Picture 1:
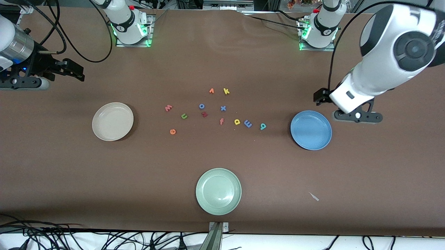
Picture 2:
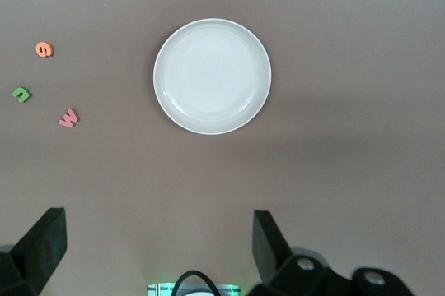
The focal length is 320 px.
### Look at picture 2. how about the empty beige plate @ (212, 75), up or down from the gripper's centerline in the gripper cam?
up

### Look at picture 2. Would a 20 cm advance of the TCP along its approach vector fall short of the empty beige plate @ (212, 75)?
Yes.

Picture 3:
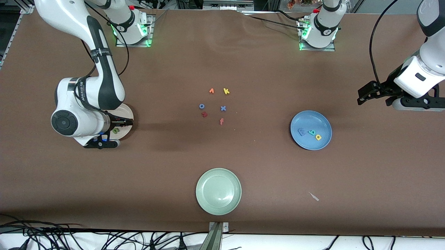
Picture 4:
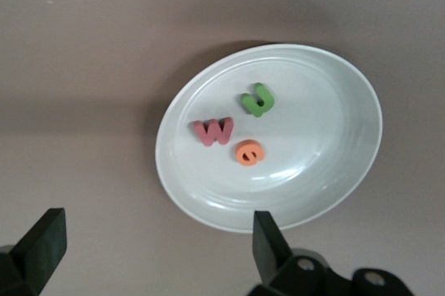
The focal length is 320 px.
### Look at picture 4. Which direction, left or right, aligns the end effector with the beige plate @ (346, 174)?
right

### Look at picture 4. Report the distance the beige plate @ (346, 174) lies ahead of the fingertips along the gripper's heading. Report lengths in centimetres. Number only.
13.6

